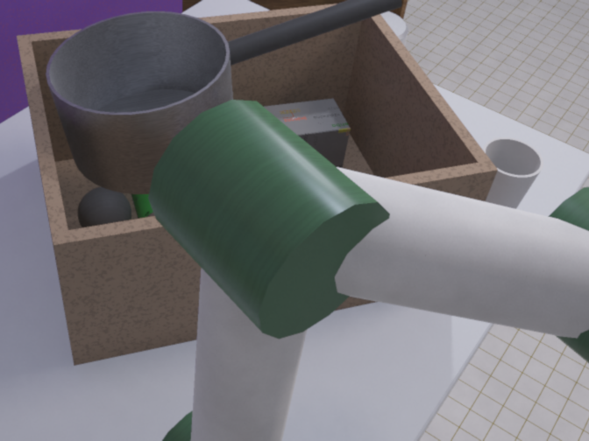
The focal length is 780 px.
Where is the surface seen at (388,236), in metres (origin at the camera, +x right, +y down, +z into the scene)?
(0.041, 0.007, 0.344)

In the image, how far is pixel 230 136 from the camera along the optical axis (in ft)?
1.107

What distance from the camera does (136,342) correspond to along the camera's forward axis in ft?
2.389

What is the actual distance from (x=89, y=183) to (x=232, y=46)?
271mm

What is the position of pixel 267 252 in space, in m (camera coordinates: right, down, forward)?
(-0.011, 0.013, 0.311)

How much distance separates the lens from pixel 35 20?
1.041 metres

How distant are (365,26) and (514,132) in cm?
27.3

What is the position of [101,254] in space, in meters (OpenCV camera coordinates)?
(-0.157, 0.028, 0.626)

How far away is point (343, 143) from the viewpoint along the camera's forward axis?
91.5cm

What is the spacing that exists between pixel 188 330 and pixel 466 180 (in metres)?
0.296

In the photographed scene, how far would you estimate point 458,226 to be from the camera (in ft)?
1.174

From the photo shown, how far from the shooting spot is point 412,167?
852mm

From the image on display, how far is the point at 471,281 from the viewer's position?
35.9 cm

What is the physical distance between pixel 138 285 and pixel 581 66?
6.447ft

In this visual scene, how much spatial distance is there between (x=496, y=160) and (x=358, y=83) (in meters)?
0.189

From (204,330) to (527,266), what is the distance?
0.161 meters

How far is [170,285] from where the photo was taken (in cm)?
68.4

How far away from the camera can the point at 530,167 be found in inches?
34.94
